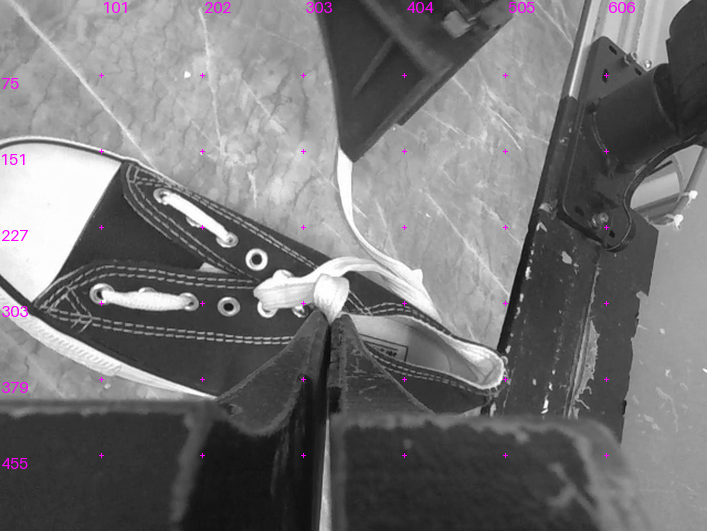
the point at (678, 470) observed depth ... 14.2 in
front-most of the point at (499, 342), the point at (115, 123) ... the point at (115, 123)
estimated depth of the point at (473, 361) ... 9.1 in
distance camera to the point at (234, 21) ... 11.5 in
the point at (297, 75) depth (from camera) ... 11.9 in
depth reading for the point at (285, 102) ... 11.6 in
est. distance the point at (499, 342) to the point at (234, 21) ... 10.6 in
